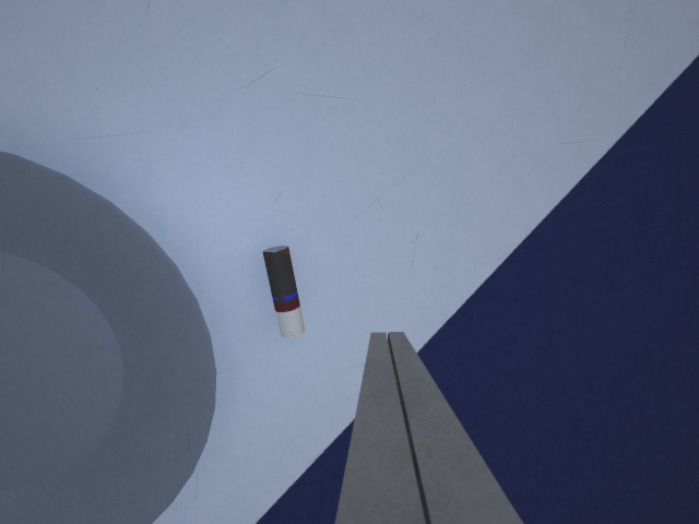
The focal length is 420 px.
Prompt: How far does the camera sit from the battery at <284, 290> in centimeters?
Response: 23.0

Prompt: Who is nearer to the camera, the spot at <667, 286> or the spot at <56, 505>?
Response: spot at <56, 505>

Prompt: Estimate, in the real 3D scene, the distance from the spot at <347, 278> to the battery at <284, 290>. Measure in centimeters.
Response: 4.1

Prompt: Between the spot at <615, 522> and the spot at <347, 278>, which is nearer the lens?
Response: spot at <347, 278>

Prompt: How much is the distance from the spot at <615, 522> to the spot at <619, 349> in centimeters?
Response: 69.8

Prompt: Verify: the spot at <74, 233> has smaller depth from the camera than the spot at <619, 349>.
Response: yes

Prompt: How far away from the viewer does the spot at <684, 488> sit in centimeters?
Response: 160.8

